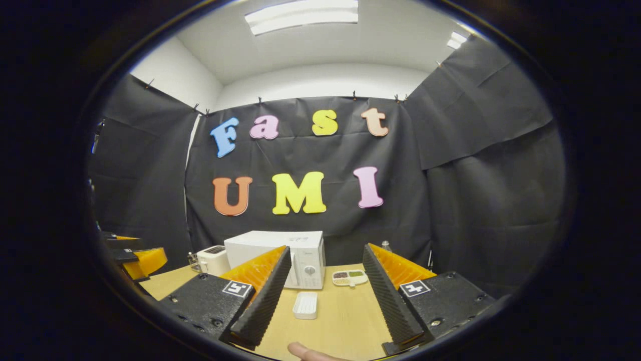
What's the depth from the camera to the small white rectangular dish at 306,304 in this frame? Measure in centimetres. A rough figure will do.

41 cm

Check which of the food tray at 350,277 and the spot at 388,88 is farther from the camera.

the spot at 388,88

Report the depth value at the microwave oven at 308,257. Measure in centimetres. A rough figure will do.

56 cm

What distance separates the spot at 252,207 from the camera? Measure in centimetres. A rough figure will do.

101 cm

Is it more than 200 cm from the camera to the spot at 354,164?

nope

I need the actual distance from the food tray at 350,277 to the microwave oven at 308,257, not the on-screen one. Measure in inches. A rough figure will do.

11 in

